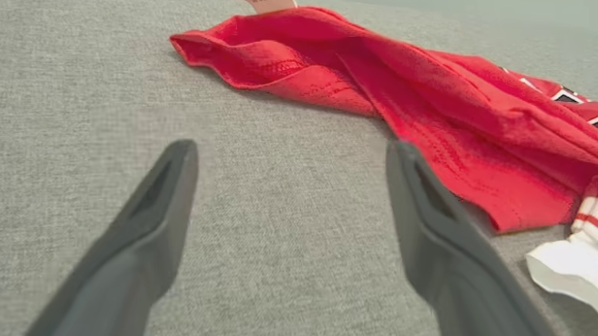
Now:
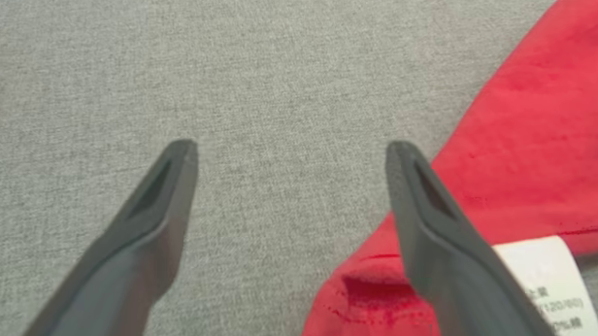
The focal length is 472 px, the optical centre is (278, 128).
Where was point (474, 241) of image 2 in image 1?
on the gripper
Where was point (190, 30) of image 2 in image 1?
out of view
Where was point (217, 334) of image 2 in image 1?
out of view
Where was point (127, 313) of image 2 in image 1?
on the gripper
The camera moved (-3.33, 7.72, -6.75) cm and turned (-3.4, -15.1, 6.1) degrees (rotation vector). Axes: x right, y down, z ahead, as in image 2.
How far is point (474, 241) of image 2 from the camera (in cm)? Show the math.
Match in image 1: it moves with the camera, so can't triangulate
Depth: about 7.8 cm
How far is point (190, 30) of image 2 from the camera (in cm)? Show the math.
Match in image 1: out of view, so can't triangulate
Depth: about 23.5 cm
